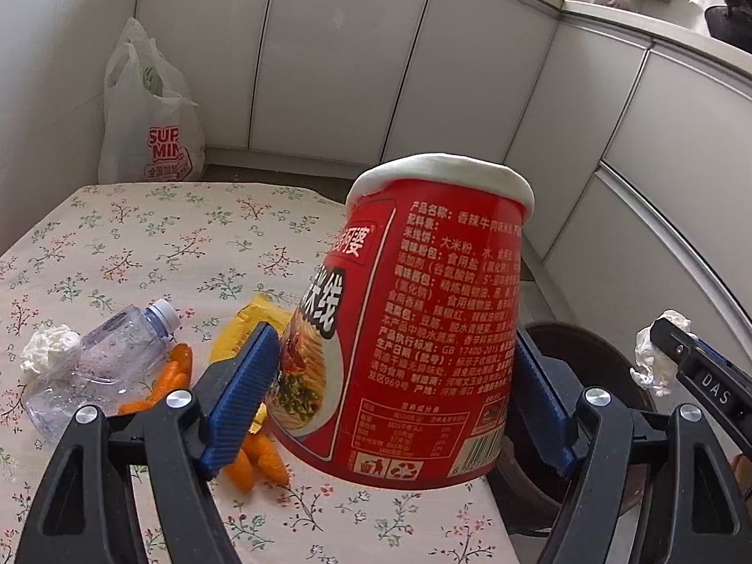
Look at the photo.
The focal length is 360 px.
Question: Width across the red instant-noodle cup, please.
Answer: 6.2 cm.

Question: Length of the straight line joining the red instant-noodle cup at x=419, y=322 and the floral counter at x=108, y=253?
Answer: 44.0 cm.

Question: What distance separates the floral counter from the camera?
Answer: 34.0 cm.

